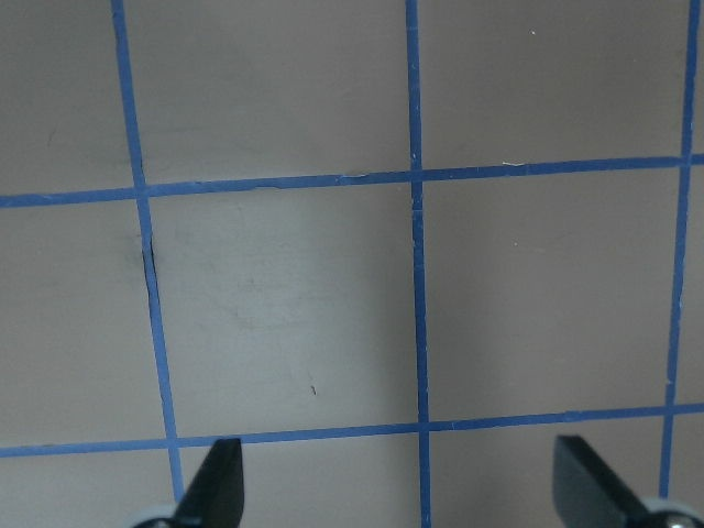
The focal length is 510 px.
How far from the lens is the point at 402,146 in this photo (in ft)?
1.449

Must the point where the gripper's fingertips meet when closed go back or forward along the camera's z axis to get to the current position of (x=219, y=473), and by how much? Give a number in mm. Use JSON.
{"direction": "back", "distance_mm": 36}

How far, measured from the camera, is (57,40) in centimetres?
41.8

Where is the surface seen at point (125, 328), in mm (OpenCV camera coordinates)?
(-210, 60, 463)

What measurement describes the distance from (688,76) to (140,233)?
49.7cm

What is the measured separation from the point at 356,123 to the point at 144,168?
0.614 feet

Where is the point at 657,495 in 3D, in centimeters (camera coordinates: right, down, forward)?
(30.2, 23.4, 50.9)

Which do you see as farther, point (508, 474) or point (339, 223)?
point (508, 474)

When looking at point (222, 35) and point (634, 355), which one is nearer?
point (222, 35)

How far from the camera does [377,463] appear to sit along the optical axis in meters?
0.494

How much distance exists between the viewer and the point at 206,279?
18.02 inches

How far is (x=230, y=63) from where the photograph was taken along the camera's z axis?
1.396 ft

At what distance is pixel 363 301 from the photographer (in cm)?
46.5

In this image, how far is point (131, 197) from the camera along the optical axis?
443mm

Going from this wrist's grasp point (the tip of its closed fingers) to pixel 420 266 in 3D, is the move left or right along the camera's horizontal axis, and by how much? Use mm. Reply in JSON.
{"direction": "right", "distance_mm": 46}

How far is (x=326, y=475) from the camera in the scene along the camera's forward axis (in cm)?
49.5

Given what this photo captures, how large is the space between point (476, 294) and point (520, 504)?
8.75 inches

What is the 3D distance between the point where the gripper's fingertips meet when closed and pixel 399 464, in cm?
36.3

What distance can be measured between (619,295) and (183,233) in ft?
1.318

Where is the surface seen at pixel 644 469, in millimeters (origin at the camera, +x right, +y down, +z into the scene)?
(285, 205, 503)

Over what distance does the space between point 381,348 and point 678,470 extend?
1.067 feet

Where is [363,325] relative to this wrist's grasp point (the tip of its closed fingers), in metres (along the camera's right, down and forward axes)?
(-0.006, -0.001, 0.309)

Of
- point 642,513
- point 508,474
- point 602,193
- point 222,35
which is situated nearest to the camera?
point 642,513

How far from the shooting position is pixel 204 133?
1.427 feet

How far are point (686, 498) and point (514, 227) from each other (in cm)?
33.6

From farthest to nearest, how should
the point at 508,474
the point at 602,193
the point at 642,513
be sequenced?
the point at 508,474, the point at 602,193, the point at 642,513

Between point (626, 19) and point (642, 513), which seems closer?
point (642, 513)
